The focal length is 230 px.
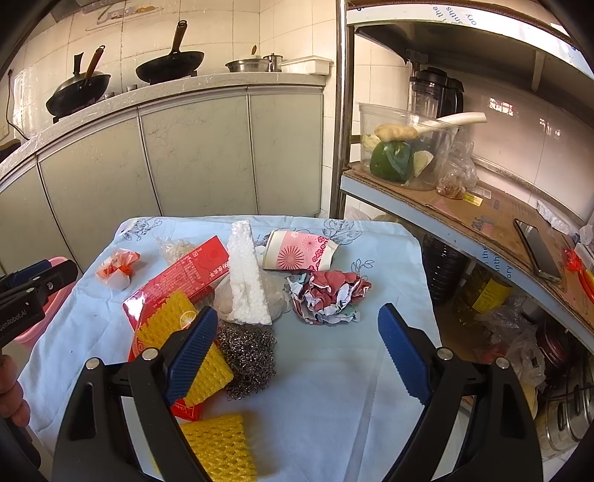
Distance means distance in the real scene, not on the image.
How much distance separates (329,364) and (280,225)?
8.46 inches

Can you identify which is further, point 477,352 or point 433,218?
point 477,352

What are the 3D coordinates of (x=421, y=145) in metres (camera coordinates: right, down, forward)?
(0.242, -0.196, 0.369)

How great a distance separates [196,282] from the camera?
0.668 feet

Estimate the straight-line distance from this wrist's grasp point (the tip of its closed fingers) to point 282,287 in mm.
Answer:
136

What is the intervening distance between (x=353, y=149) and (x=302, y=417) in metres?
0.97

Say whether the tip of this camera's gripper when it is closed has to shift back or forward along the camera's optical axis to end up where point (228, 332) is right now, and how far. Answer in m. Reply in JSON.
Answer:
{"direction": "forward", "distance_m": 0.031}

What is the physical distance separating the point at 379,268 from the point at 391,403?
169mm

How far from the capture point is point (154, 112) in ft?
1.71

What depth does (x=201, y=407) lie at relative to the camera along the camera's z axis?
0.14m

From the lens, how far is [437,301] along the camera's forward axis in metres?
0.65

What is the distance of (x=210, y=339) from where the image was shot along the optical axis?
0.10m

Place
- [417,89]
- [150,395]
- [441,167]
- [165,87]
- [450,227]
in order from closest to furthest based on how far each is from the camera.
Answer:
[150,395] → [450,227] → [441,167] → [417,89] → [165,87]

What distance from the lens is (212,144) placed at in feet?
2.33

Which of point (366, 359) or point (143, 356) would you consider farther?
point (366, 359)

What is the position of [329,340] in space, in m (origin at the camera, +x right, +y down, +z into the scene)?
(0.030, 0.093, 0.207)

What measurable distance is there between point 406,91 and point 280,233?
723mm

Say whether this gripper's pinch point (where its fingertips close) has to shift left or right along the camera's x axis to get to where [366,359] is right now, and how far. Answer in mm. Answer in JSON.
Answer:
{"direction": "right", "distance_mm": 62}

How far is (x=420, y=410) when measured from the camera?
13.7 centimetres

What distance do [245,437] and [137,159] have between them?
0.77 meters

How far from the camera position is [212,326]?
102 mm

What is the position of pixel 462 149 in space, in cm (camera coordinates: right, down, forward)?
(36.4, -21.1, 37.5)

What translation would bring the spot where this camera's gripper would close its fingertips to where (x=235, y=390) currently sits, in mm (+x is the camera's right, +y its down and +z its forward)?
(-51, 78, 20)

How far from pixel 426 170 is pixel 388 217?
18.5 cm

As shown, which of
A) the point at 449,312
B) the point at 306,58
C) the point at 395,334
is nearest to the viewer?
the point at 395,334

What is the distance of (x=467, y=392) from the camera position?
0.05 meters

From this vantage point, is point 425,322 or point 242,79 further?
point 242,79
